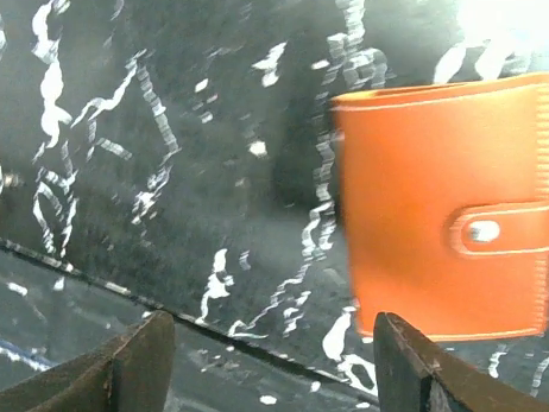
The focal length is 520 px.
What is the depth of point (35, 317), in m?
0.291
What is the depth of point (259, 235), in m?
0.238
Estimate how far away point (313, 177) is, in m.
0.222
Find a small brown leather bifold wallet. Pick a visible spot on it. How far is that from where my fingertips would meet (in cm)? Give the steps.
Where the fingertips would meet: at (270, 324), depth ≈ 14.9 cm
Small brown leather bifold wallet: at (449, 145), depth ≈ 18.4 cm
Forward = object depth − fingertip depth = 18.4 − 14.9 = 3.5 cm
Right of the fingertips ≈ 6.2 cm
Down from the fingertips ≈ -6.0 cm
Straight-line distance = √(forward² + right² + down²) = √(3.5² + 6.2² + (-6.0)²) = 9.3 cm
